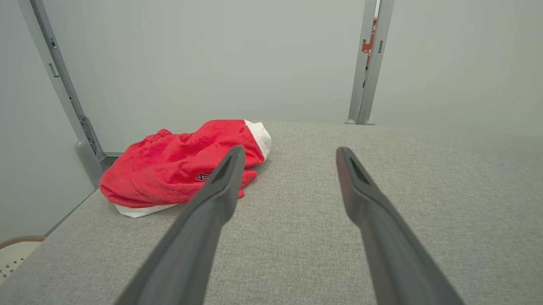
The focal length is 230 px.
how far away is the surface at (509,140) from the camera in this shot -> 40.2 cm.
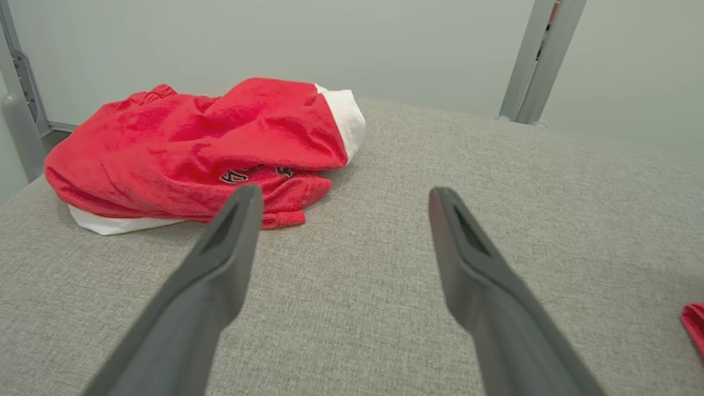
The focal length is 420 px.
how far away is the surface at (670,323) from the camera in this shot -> 24.1 cm.
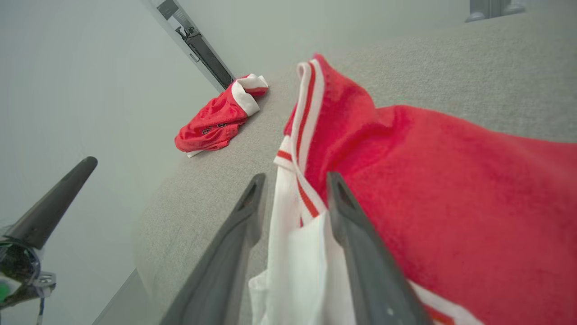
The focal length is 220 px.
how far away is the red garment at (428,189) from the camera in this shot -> 13.9 cm.
